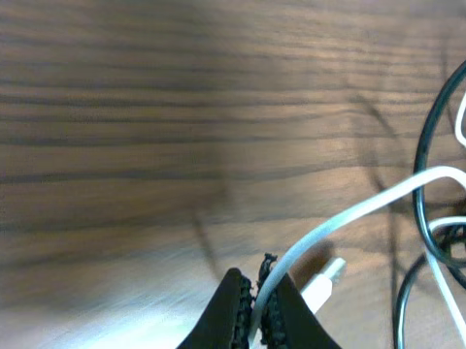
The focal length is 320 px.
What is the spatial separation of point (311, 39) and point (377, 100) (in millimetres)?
47

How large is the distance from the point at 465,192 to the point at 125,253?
0.191 metres

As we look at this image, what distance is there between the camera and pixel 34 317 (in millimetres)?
108

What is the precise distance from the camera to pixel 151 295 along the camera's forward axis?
0.120 m

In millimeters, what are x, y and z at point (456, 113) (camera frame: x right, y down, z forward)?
(135, -37, 179)

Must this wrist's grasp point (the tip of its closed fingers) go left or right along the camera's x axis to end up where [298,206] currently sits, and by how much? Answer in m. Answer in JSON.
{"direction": "right", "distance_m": 0.023}

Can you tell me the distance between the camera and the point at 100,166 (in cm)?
11.5

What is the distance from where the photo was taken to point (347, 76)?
152mm

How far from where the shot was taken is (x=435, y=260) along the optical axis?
17.1 cm

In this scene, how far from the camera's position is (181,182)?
0.125 metres

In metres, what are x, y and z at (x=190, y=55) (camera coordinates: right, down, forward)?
(-0.017, -0.047, 0.127)

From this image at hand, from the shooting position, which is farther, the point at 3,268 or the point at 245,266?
the point at 245,266

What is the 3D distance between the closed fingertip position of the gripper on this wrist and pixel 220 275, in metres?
0.037

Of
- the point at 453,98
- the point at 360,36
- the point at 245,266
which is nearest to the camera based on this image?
the point at 245,266

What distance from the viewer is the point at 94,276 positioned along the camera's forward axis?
114mm

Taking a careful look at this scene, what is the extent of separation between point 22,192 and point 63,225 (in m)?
0.017

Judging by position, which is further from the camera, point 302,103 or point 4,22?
point 302,103

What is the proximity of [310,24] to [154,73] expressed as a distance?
7.7 cm

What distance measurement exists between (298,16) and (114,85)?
0.088m

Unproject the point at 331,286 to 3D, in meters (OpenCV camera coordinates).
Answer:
(0.045, 0.051, 0.139)

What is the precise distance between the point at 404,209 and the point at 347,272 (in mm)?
48

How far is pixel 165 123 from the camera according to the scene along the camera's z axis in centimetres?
12.3

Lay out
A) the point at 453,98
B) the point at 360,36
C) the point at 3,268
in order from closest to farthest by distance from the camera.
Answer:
the point at 3,268, the point at 360,36, the point at 453,98

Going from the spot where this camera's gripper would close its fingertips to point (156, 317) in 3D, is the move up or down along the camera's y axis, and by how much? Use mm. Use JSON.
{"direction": "down", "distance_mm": 20}

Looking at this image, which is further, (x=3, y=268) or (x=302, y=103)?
(x=302, y=103)

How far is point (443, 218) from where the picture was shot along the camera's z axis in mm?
172

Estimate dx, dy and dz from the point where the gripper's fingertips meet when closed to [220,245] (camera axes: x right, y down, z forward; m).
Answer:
(-0.011, -0.005, 0.034)
